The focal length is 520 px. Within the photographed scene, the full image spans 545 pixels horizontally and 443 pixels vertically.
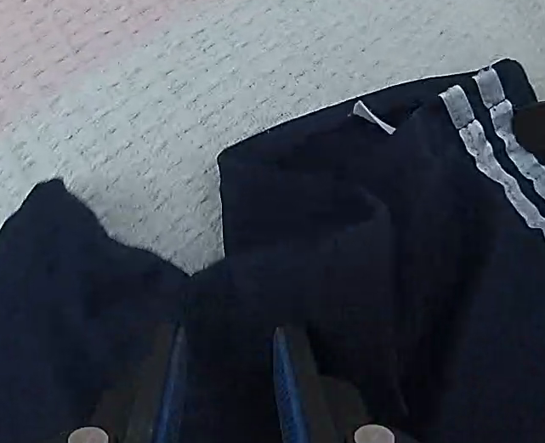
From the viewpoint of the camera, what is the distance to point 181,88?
16.3cm

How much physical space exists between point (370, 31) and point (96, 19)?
0.099 metres

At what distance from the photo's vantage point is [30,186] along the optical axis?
0.479ft

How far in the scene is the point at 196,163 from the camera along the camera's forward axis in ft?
0.520

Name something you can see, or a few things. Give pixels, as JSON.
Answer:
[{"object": "navy shorts", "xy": [408, 304]}]

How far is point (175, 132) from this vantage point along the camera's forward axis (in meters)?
0.159

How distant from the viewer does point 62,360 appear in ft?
0.432

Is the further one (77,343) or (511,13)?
(511,13)

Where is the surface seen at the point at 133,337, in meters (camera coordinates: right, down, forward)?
(-0.038, 0.032, 0.137)

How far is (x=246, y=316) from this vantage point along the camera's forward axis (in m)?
0.139

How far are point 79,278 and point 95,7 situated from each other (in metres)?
0.094

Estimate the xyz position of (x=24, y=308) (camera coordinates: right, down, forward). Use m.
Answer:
(-0.069, 0.025, 0.134)

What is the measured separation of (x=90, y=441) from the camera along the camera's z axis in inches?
3.04

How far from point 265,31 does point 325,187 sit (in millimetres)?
62

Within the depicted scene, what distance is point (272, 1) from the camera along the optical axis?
17.8cm

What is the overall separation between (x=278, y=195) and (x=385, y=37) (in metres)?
0.079
